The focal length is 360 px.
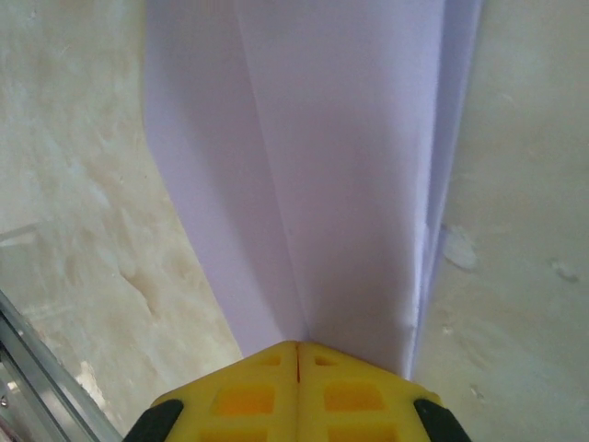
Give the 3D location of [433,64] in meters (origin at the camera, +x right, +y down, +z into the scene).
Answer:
(0.025, -0.029, 0.065)

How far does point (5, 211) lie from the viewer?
224mm

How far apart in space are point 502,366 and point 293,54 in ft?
0.253

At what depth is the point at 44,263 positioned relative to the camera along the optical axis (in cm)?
19.6

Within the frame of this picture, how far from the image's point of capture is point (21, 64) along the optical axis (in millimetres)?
176

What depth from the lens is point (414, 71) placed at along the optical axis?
0.220 feet

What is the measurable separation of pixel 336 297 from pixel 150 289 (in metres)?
0.082

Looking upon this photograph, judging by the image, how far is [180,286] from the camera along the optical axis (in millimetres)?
124

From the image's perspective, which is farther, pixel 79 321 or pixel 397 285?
pixel 79 321

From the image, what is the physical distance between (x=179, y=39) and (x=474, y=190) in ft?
0.299

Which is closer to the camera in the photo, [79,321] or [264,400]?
[264,400]

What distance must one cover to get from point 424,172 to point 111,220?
0.409ft

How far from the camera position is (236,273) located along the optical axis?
0.106 meters

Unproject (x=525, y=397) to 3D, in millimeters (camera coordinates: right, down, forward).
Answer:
(42, 31, 65)

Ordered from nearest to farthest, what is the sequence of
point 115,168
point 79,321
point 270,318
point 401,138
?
point 401,138, point 270,318, point 115,168, point 79,321

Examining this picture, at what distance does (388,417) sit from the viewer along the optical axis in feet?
0.193

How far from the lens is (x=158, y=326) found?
13.6cm
